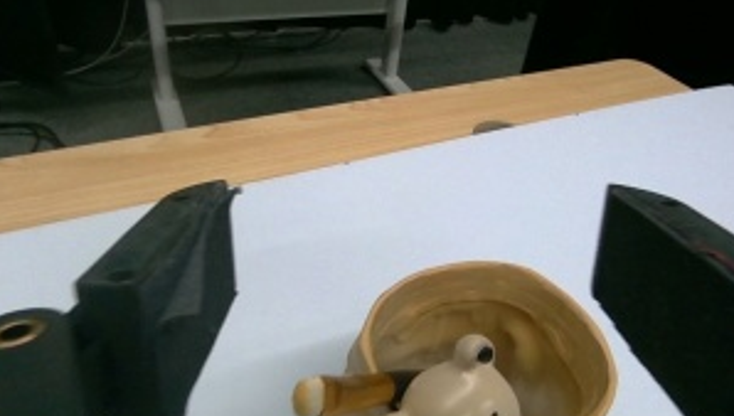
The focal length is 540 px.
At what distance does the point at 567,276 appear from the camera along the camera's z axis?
11.48 inches

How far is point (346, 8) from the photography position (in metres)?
1.679

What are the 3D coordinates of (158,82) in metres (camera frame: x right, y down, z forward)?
(-0.619, -0.374, 1.573)

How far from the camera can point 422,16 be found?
2.254m

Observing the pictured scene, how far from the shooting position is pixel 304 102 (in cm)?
174.3

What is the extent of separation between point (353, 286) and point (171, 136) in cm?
19.7

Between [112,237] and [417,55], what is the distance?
2.006m

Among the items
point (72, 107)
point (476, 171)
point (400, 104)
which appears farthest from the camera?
point (72, 107)

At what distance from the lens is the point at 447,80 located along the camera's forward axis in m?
2.012

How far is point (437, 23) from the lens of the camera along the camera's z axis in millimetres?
2317

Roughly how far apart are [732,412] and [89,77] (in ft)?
6.524

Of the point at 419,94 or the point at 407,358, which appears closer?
the point at 407,358

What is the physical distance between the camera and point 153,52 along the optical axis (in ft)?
4.925

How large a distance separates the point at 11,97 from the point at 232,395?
1779 millimetres

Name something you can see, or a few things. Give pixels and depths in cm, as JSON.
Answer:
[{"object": "cup", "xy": [530, 328], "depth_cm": 18.8}, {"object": "orange-handled stick", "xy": [350, 397], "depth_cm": 10.6}]

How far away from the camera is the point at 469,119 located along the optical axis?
0.440 m

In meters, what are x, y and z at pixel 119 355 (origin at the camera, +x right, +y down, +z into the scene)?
(-0.032, 0.019, 0.068)

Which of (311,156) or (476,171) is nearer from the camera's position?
(476,171)
